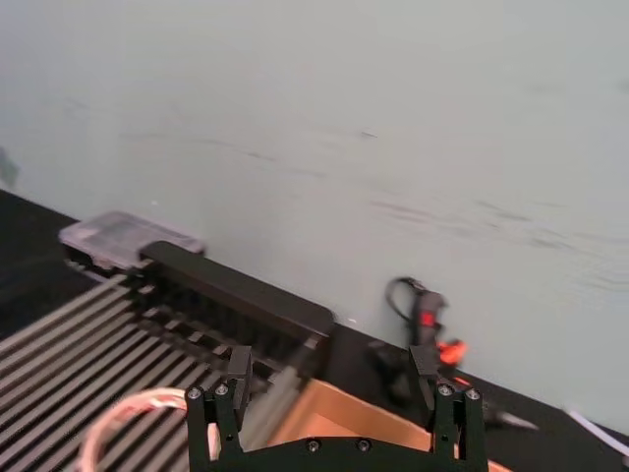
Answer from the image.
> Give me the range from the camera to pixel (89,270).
approximately 474 millimeters
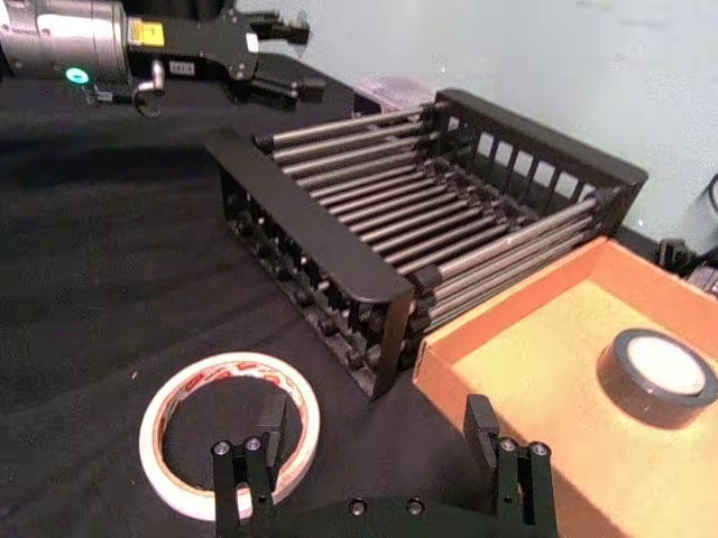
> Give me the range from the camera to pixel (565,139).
approximately 375 millimeters
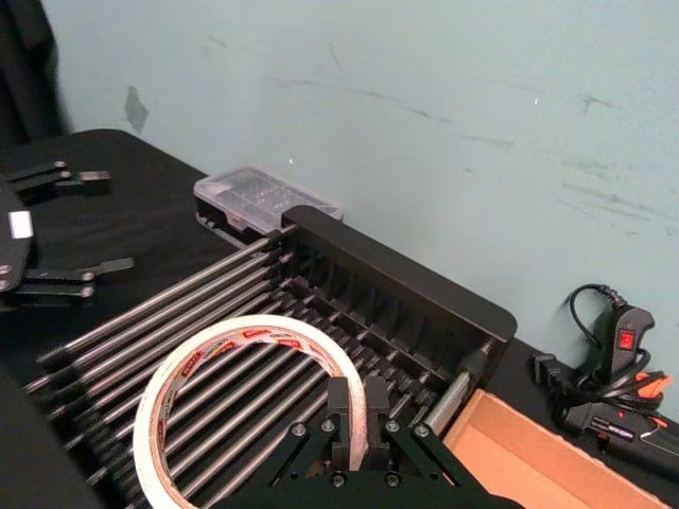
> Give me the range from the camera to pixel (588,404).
approximately 307 millimeters
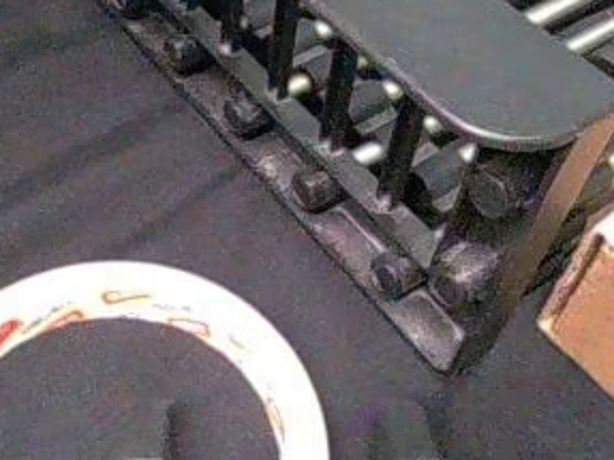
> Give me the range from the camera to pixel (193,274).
approximately 201 millimeters
